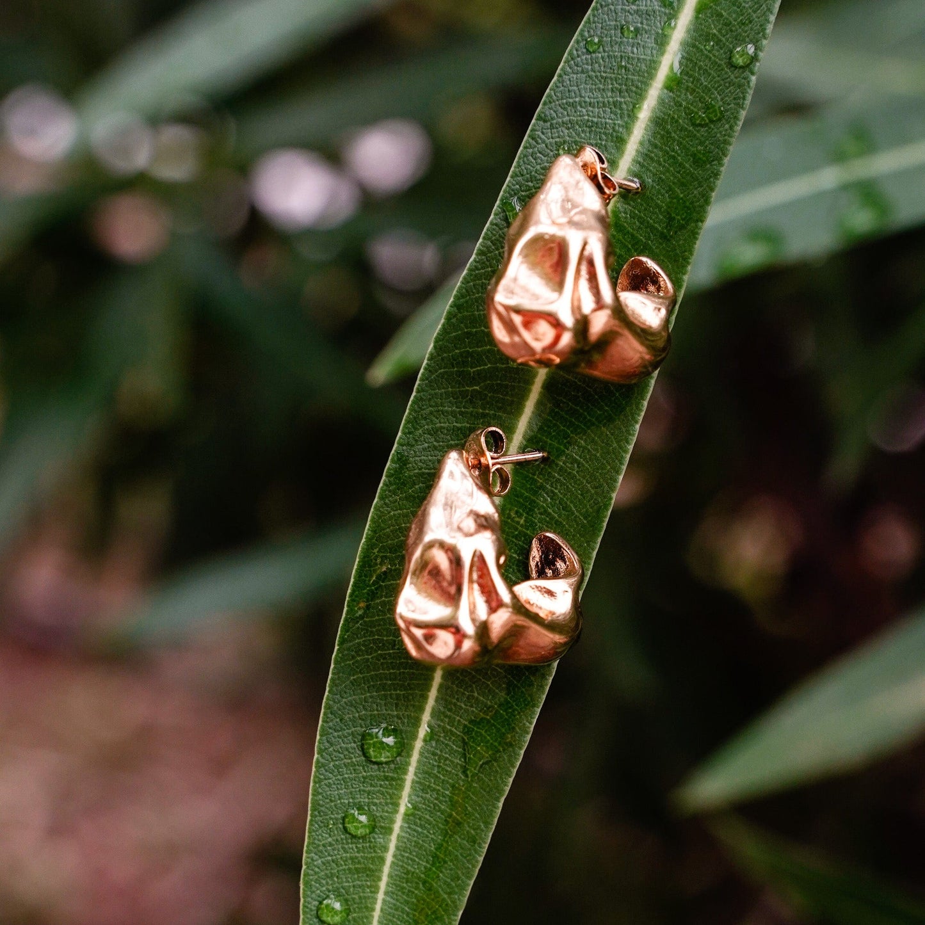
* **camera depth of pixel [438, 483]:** 0.129 m
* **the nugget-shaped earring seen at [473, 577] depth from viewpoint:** 0.128 m
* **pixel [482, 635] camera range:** 0.128 m
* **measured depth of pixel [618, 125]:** 0.136 m
